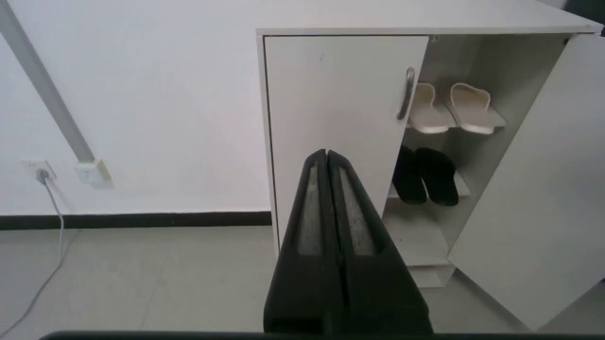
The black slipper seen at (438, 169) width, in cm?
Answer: 10.1 cm.
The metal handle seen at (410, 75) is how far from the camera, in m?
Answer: 0.551 m.
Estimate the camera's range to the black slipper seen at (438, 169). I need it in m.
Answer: 0.922 m.
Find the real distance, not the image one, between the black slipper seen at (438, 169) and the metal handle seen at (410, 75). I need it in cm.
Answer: 46.2 cm.
